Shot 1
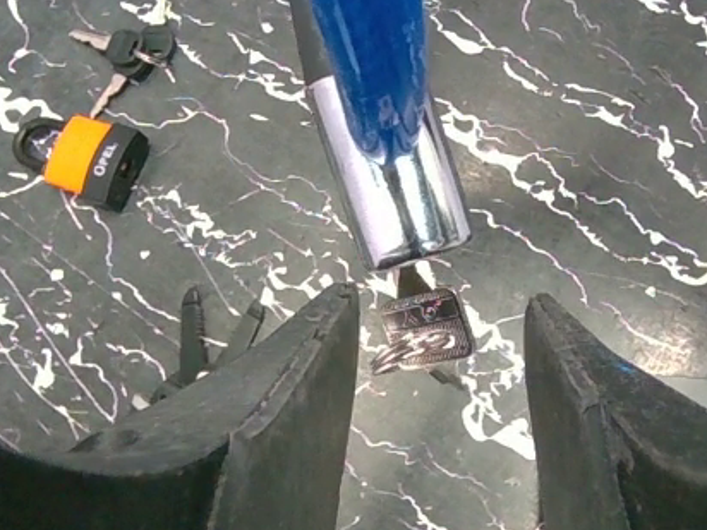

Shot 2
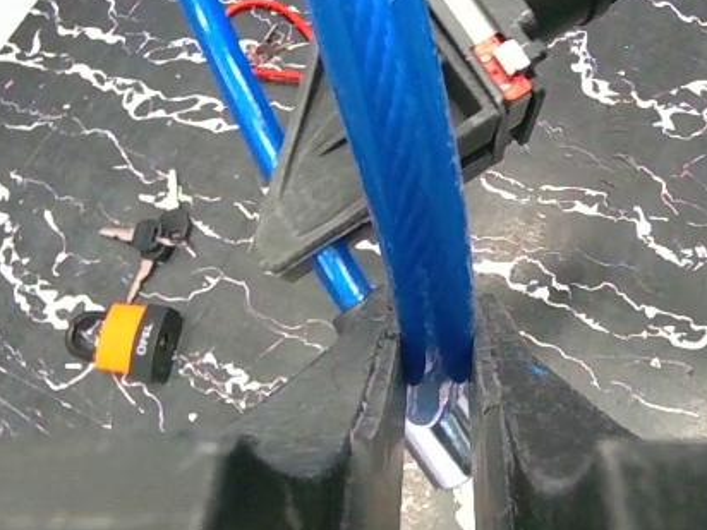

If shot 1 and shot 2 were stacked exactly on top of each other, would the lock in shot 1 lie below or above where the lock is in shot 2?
above
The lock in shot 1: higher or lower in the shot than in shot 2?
higher
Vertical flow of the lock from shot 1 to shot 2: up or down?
down
